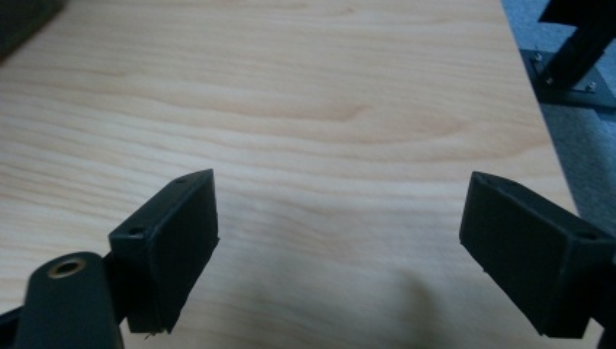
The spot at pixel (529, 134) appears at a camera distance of 15.6 cm.
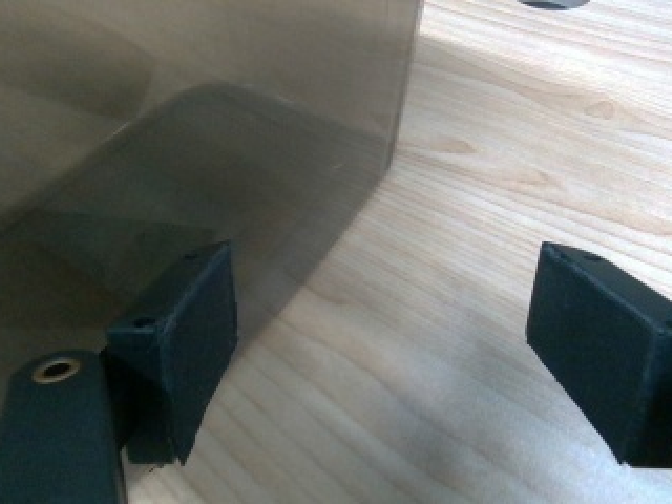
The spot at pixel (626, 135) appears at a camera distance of 20.0 cm.
